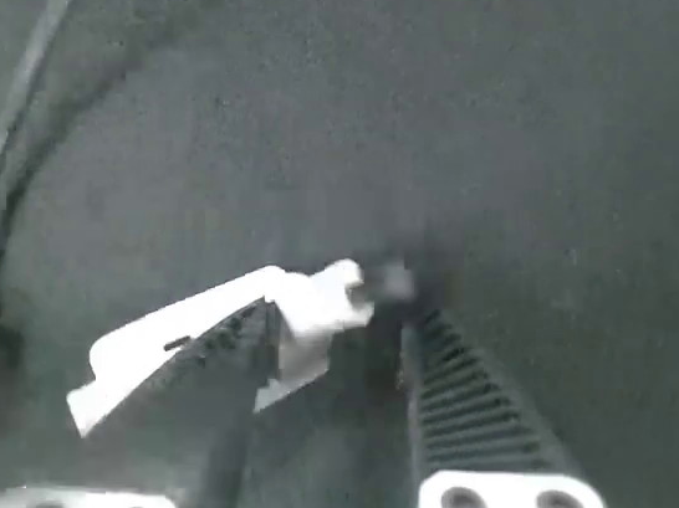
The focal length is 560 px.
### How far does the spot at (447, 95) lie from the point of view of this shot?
Approximately 16.0 cm.

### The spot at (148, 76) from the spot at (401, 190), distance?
Straight line: 8.2 cm.

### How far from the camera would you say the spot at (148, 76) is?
16.6 cm.

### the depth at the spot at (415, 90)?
Close to 16.1 cm.

